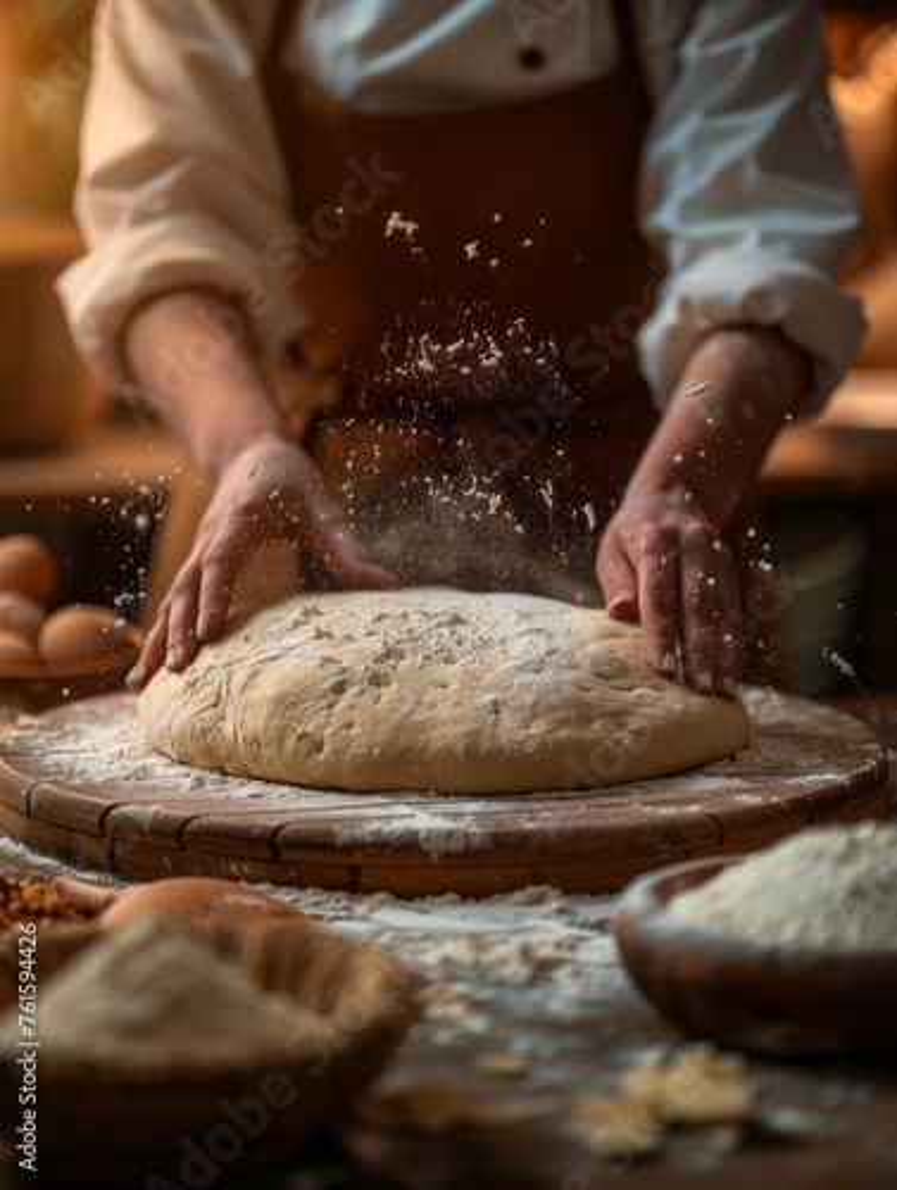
Q: Guess how far the round of dough is from the lens.
A: about 1.56 m
Q: Along whichever side is longest, how long is the round of dough?
A: about 0.35 m
